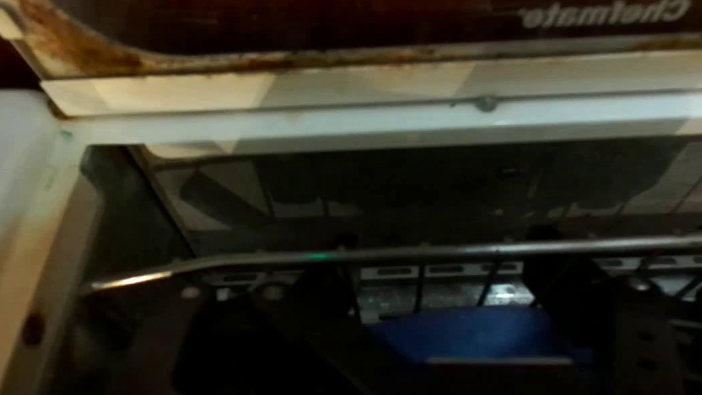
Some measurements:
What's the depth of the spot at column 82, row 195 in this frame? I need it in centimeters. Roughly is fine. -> 13 centimeters from the camera.
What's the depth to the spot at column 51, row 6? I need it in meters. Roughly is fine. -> About 0.11 meters.
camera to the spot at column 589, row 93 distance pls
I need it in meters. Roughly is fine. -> Depth: 0.13 meters.
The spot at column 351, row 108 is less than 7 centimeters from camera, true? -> no
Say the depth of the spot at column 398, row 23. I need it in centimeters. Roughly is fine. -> It's roughly 14 centimeters from the lens.
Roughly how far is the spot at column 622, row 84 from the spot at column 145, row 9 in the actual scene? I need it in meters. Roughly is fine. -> The distance is about 0.13 meters.
